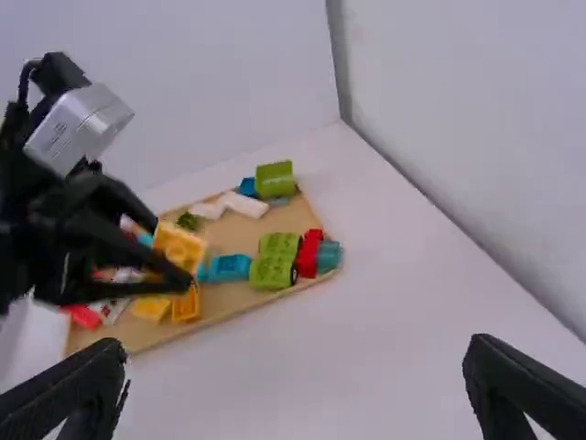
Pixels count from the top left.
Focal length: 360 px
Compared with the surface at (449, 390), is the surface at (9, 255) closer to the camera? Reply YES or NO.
YES

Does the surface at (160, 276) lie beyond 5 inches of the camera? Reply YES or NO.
YES

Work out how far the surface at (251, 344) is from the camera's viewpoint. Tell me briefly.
17 inches from the camera.

